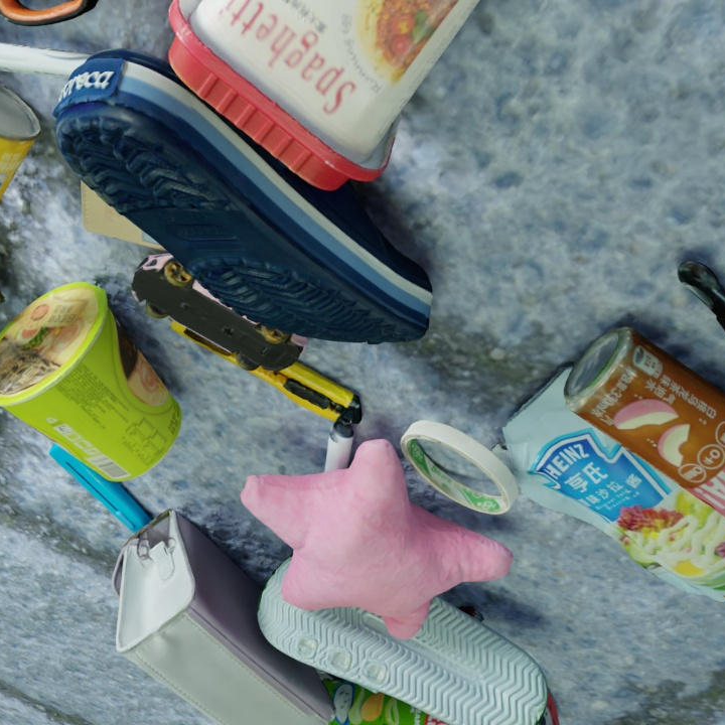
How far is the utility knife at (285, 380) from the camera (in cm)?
65.3
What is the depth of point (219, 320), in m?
0.590
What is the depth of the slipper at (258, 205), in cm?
49.6
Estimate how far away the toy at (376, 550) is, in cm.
69.2
